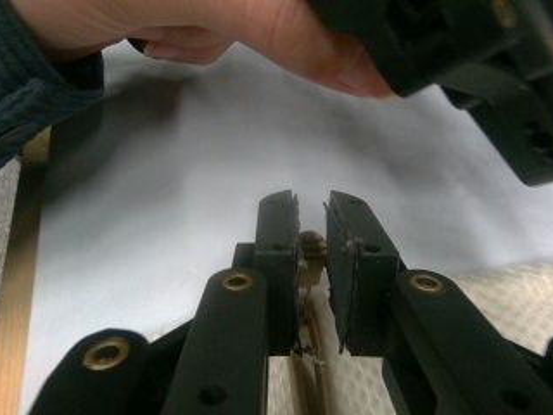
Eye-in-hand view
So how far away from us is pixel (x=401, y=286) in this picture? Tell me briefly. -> Depth: 0.066 metres.
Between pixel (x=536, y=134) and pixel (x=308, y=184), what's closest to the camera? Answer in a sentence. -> The nearer one is pixel (x=536, y=134).
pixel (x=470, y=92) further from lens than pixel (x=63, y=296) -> No
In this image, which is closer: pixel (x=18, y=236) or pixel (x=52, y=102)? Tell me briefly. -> Pixel (x=52, y=102).
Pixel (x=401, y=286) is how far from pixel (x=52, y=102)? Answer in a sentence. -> It's about 0.115 metres.
